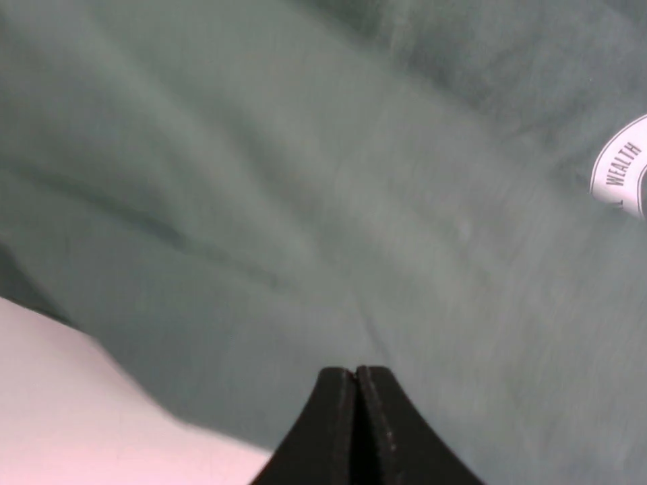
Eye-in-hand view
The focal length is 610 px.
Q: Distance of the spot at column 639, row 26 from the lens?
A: Approximately 9.5 in.
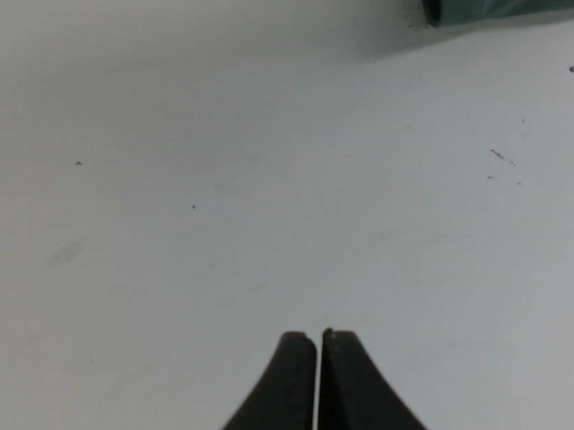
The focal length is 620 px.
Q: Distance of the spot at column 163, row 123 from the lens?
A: Approximately 13.3 in.
